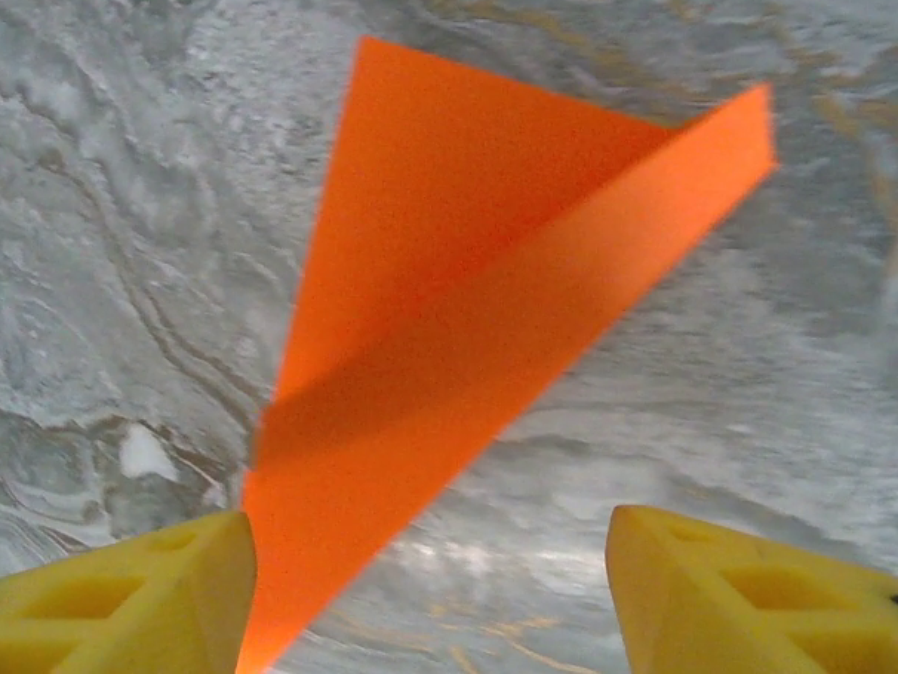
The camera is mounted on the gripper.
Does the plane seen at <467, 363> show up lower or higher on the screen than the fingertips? higher
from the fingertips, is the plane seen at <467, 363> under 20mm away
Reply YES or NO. NO
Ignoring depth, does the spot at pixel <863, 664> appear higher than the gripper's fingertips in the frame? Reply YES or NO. NO
